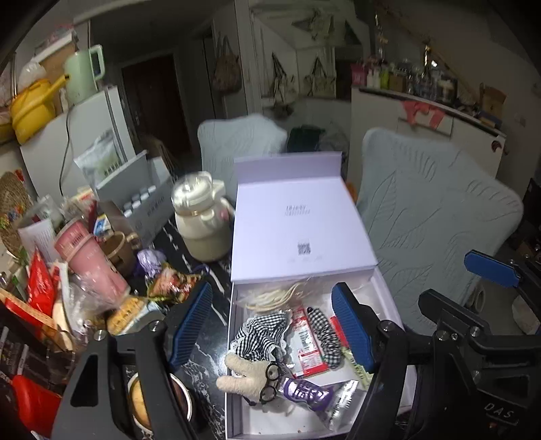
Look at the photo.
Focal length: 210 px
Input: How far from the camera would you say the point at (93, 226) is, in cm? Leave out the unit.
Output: 31.3
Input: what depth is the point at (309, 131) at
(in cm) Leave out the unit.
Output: 180.4
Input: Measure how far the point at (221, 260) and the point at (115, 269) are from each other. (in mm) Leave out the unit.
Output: 222
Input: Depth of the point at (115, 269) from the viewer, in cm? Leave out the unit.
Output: 31.6
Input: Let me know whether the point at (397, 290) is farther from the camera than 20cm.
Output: Yes
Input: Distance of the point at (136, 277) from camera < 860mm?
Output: Yes
